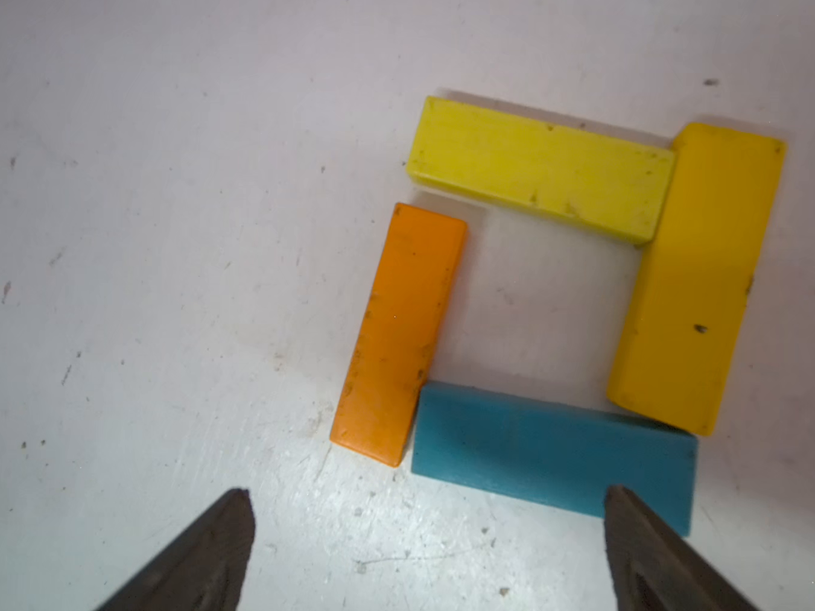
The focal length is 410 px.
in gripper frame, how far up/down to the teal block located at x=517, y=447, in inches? 0.9 down
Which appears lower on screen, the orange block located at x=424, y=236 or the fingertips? the fingertips
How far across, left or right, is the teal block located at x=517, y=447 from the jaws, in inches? 1.0 right
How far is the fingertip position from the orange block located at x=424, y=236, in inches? 3.4
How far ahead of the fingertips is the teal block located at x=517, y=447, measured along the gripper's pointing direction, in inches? 1.5
